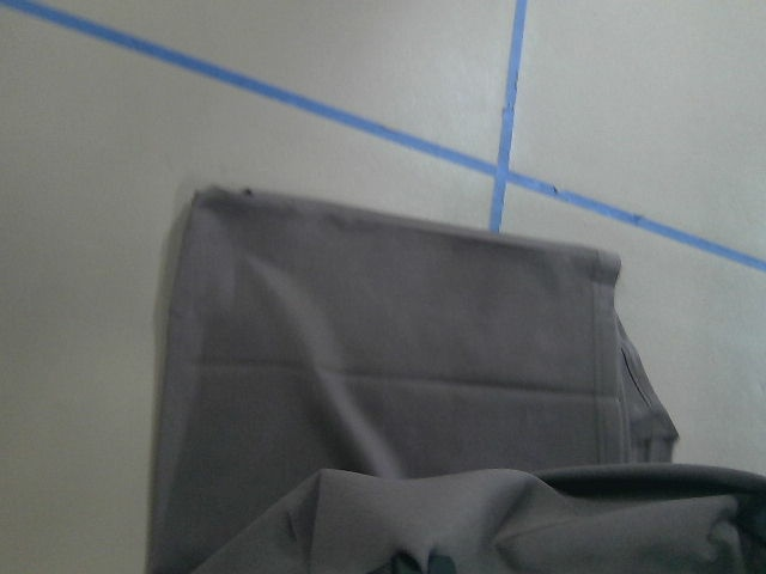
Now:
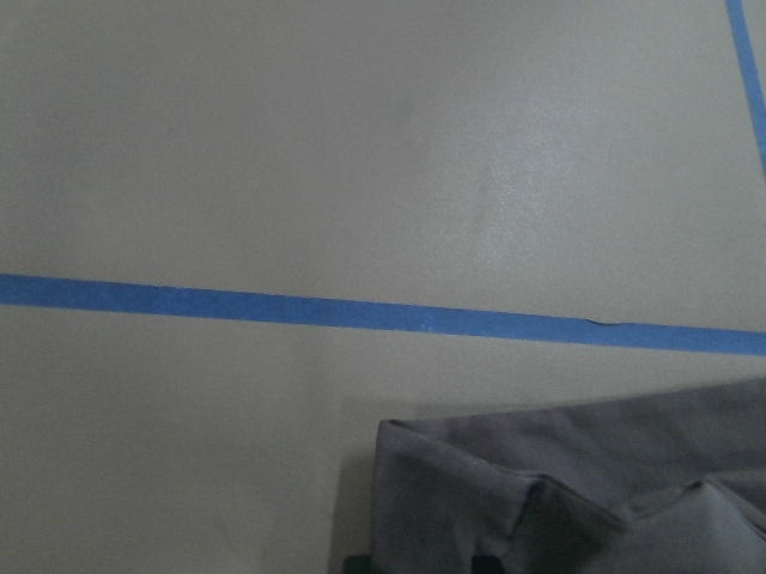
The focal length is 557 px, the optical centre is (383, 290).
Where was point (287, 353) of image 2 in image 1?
[216, 96]
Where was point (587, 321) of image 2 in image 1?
[378, 126]
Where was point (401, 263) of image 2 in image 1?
[286, 71]
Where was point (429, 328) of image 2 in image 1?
[292, 105]
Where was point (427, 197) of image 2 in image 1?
[308, 44]
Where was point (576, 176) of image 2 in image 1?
[395, 56]
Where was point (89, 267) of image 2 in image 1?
[123, 29]
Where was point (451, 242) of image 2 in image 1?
[315, 69]
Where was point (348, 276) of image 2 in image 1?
[256, 70]
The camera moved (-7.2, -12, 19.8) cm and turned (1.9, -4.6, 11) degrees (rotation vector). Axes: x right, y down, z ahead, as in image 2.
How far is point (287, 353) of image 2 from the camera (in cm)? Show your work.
Match in image 1: (216, 96)
Lens distortion: small
With the camera's turn undone = (216, 96) rotated by (-1.9, 4.6, -11) degrees = (234, 150)
Parallax in y = 150 - 353 = -203 px
Pixels from centre = 150 - 290 = -140 px
Depth = (focal length * move down - pixels from centre * move ahead) / parallax = (557 * (-12) - (-140) * 19.8) / (-203) = (-6684 - (-2772)) / (-203) = -3912 / (-203) = 19.3 cm
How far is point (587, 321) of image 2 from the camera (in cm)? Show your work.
Match in image 1: (378, 126)
Lens distortion: small
With the camera's turn undone = (378, 126) rotated by (-1.9, 4.6, -11) degrees = (393, 145)
Parallax in x = 393 - 587 = -194 px
Pixels from centre = 393 - 383 = 10 px
Depth = (focal length * move right - pixels from centre * move ahead) / parallax = (557 * (-7.2) - 10 * 19.8) / (-194) = (-4010.4 - 198) / (-194) = -4208.4 / (-194) = 21.7 cm
